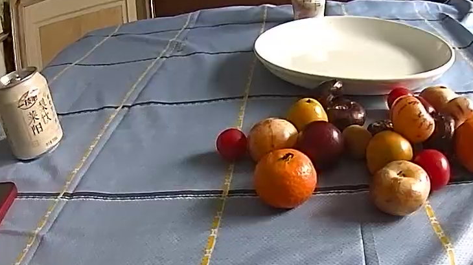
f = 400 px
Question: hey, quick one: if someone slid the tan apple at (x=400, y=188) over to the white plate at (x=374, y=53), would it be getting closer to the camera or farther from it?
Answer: Farther

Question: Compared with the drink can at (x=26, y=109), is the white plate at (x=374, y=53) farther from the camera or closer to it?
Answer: Farther

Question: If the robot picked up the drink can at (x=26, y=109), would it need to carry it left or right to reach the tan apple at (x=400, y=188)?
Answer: Right

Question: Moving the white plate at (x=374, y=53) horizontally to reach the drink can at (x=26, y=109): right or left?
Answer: Left

